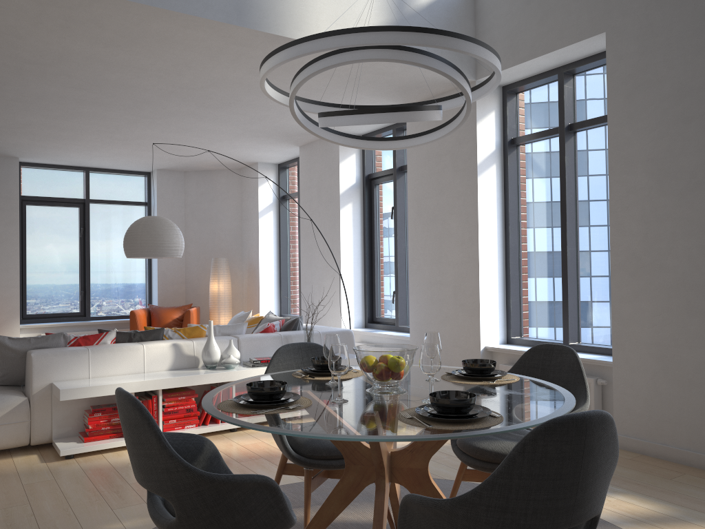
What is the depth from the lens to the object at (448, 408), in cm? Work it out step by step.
Edge pixels: (415, 410), (491, 410)
Physical size across the line of sight ≈ 25.8 cm
Size in the image = 491 - 415 = 76 px
Focal length ≈ 610 px
Distance from the camera = focal length · physical size / size in the image = 610 · 25.8 / 76 = 207.1 cm
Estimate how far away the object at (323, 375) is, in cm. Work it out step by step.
Edge pixels: (292, 375), (363, 374)
Physical size across the line of sight ≈ 35.1 cm
Size in the image = √((363 - 292)² + (375 - 374)²) = 71 px
Distance from the camera = focal length · physical size / size in the image = 610 · 35.1 / 71 = 301.6 cm
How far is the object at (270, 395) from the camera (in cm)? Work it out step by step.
Edge pixels: (233, 400), (297, 394)
Physical size across the line of sight ≈ 24.6 cm
Size in the image = √((297 - 233)² + (400 - 394)²) = 64 px
Distance from the camera = focal length · physical size / size in the image = 610 · 24.6 / 64 = 234.5 cm
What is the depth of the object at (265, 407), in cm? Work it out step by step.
Edge pixels: (232, 407), (309, 404)
Physical size across the line of sight ≈ 29.5 cm
Size in the image = √((309 - 232)² + (407 - 404)²) = 77 px
Distance from the camera = focal length · physical size / size in the image = 610 · 29.5 / 77 = 233.7 cm
